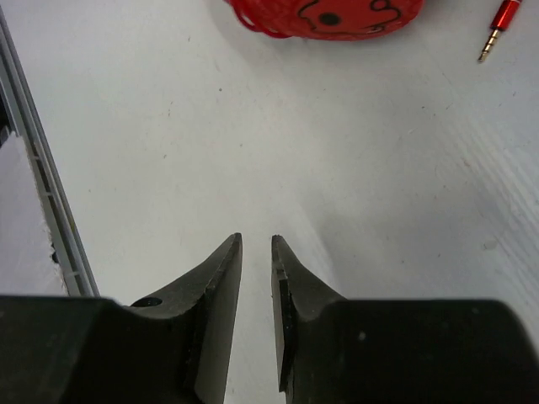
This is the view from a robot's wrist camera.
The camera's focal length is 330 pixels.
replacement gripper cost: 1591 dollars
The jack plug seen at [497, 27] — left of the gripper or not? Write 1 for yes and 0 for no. 0
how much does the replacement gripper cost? 1591 dollars
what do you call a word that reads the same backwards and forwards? a palindrome
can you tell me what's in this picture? a dark two-fingered gripper hovers over a scuffed white surface, with a red item with black line markings and a red audio plug near the top edge and a metal strip along the left.
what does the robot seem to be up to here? maybe reaching for something on the table
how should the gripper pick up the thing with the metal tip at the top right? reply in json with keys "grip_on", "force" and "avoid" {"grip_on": "the red sleeve", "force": "gentle", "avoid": "bending the metal tip"}
